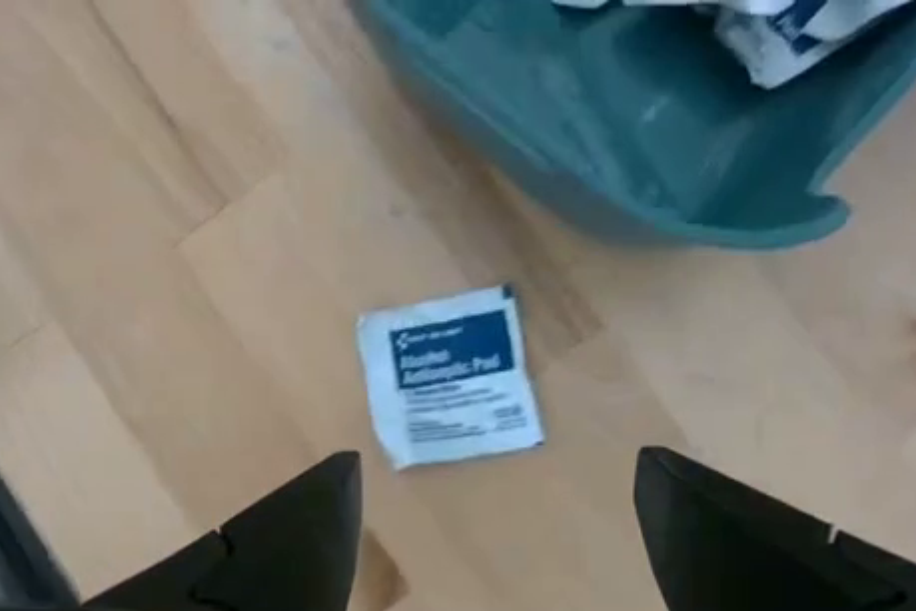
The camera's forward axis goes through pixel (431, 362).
Question: Express the single white sachet's location in a fingertip-centered frame whose axes match the camera (x right, y down, z forward). Units: cm.
Answer: (-0.7, -1.4, 7.8)

